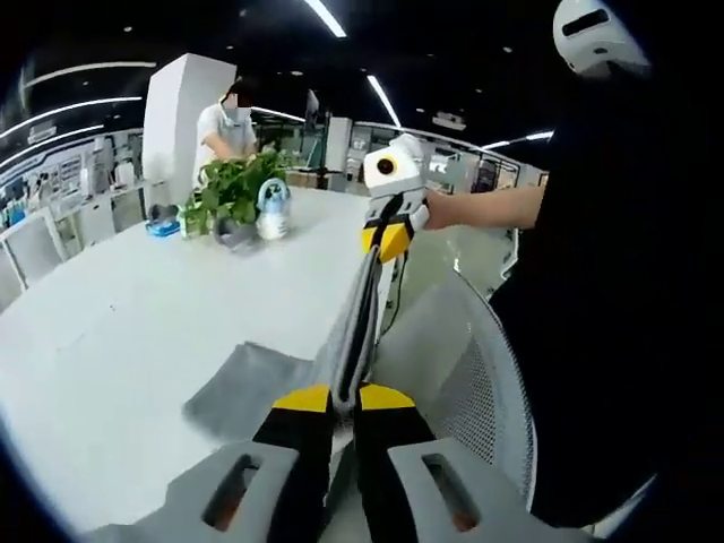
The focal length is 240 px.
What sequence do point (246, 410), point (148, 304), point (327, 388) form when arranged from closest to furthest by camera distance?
1. point (327, 388)
2. point (246, 410)
3. point (148, 304)

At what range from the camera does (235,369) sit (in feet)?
1.061

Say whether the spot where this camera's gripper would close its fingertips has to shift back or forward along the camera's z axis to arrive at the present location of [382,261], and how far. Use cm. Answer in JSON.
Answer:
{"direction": "forward", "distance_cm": 10.5}

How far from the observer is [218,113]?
1099 mm

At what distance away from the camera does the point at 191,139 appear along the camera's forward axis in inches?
91.53

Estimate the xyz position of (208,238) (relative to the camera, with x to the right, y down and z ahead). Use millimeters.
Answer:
(-518, -134, 747)

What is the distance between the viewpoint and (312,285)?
0.578 m

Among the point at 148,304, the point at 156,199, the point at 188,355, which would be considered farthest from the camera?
the point at 156,199

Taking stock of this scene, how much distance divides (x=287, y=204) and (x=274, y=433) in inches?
33.11

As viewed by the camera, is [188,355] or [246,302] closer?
[188,355]

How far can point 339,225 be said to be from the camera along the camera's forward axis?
1.031 metres

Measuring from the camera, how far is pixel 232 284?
1.737ft

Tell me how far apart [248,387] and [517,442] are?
1.102 ft

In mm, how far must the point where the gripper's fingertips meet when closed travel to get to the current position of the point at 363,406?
41

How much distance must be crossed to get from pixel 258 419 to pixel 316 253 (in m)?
0.549

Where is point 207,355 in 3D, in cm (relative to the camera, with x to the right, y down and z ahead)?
(-24.2, 13.5, 33.2)

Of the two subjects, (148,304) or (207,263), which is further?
(207,263)

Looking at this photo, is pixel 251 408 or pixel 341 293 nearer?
pixel 251 408

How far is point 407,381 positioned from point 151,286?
0.621 metres

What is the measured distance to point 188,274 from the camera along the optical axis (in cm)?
53.2

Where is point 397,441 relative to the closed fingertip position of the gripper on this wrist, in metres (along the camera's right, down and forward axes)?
(0.017, 0.001, -0.064)

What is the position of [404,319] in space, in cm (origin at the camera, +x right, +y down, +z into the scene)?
(9.4, 8.1, 42.6)

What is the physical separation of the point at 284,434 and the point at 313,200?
1.446 m

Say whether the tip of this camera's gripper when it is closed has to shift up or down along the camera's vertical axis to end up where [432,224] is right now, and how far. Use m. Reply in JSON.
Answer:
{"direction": "up", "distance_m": 0.130}

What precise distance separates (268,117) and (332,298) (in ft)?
19.384

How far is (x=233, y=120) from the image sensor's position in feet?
4.051

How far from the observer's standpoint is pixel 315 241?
83.0cm
